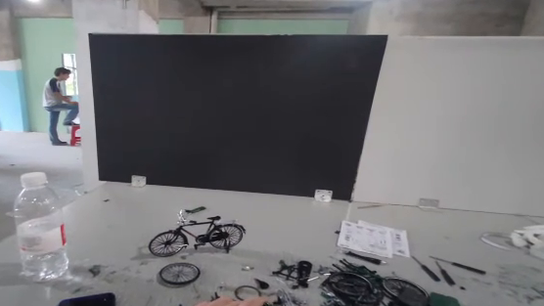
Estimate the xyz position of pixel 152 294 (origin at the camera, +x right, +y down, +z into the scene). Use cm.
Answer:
(-17.8, 28.0, 42.8)

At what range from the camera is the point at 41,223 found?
1.407ft

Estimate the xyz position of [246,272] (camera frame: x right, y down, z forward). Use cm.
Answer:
(-4.8, 27.1, 52.6)

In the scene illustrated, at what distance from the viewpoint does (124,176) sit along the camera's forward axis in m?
0.905

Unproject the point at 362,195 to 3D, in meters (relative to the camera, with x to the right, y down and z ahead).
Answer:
(0.256, 0.167, 0.981)

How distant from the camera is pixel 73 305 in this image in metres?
0.475

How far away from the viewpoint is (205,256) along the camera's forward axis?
1.834 ft

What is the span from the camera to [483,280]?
63.2 cm

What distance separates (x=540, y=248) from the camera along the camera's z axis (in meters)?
0.802

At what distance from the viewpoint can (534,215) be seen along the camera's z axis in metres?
1.070

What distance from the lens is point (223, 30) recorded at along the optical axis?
508.0 centimetres

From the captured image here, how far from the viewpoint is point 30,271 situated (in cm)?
42.6
